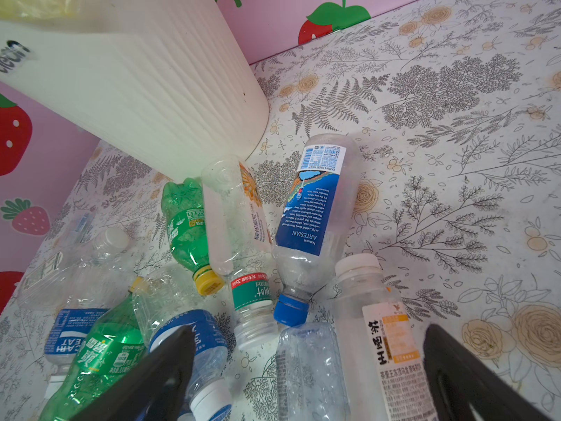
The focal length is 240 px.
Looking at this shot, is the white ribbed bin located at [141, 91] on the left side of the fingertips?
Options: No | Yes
Yes

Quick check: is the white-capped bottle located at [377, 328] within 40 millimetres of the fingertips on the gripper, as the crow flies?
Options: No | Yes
No

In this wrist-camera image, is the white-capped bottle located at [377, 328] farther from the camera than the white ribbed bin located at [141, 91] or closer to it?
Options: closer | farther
closer

